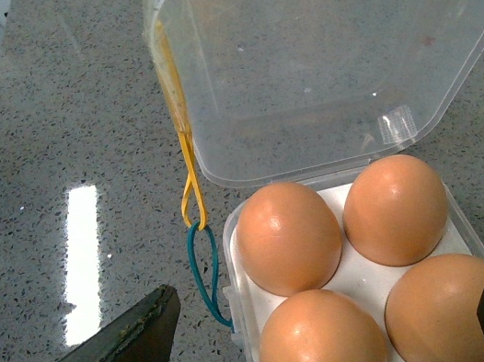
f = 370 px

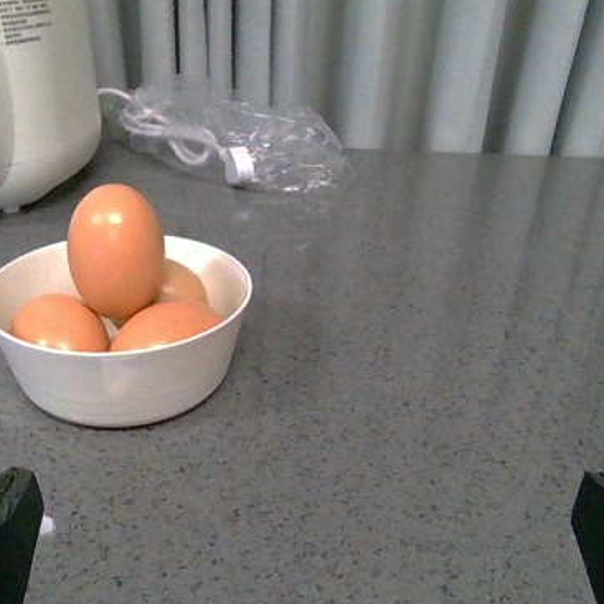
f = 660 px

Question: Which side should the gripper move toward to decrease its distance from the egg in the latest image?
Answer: Left

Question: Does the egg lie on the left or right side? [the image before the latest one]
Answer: Right

